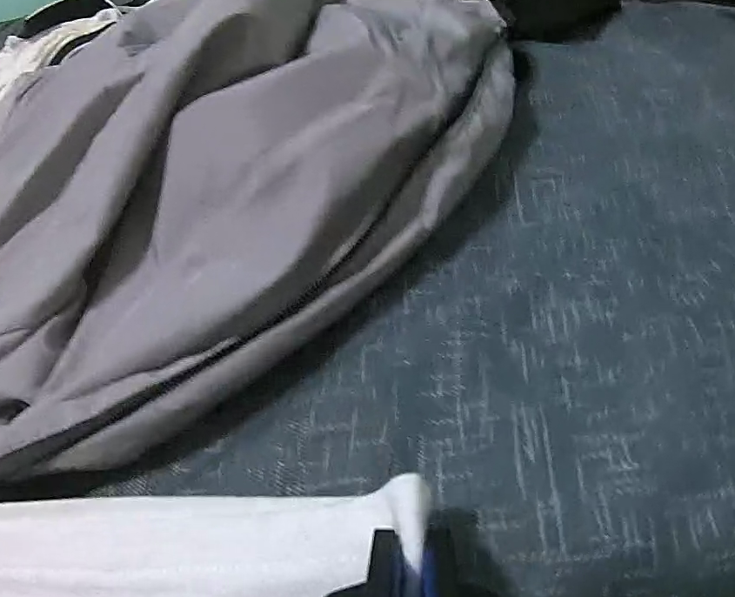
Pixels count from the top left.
measured depth of the point at x=513, y=410: 15.2 centimeters
distance the point at x=564, y=111 to the point at x=250, y=483: 25.8 centimeters
est. distance the point at x=513, y=410 to the point at x=544, y=229: 9.0 centimeters
nearest to cam (the point at x=145, y=249|the point at x=250, y=483): the point at x=250, y=483
the point at x=544, y=229 depth from viewpoint: 21.0 centimeters
nearer of the point at x=564, y=111 and the point at x=730, y=138: the point at x=730, y=138
range to the point at x=139, y=596: 13.3 centimeters
